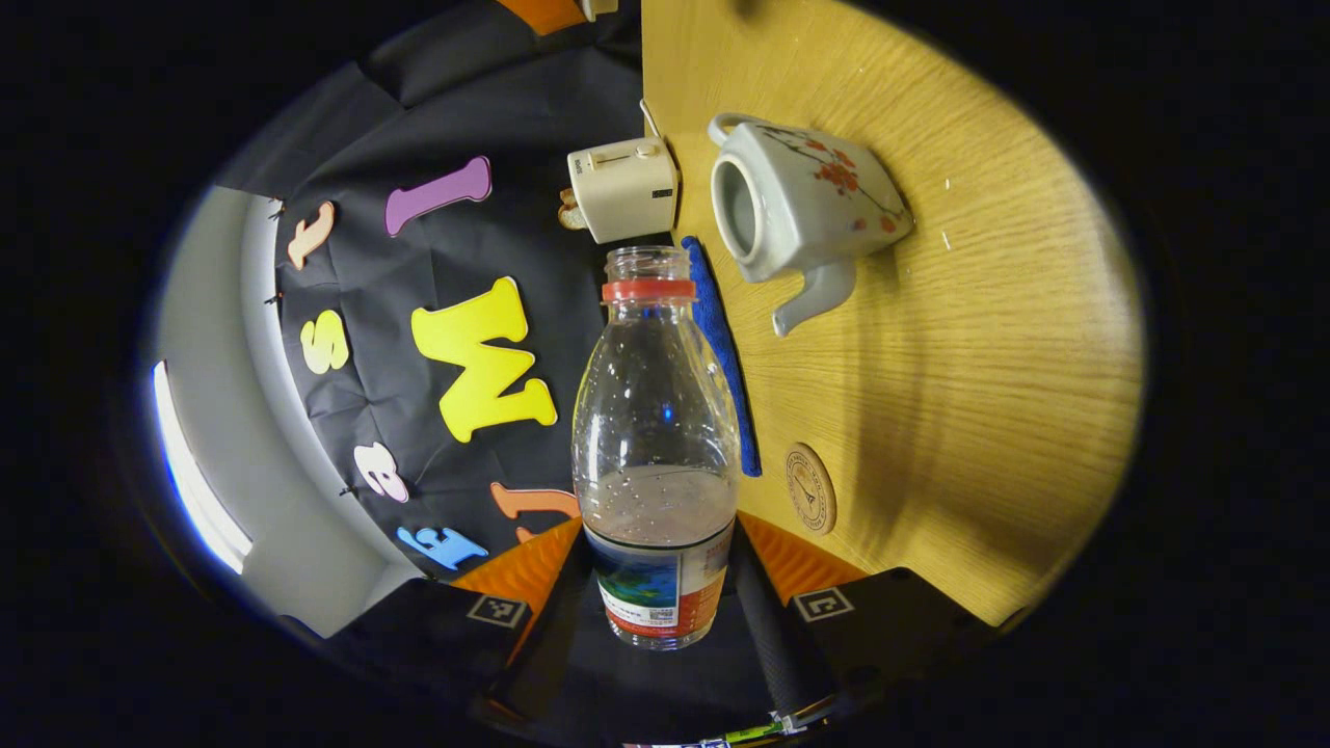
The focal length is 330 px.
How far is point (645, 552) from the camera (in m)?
0.090
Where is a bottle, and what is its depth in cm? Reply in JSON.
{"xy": [653, 413], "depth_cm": 9.1}
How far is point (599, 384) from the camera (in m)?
0.095
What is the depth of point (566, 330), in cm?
60.3
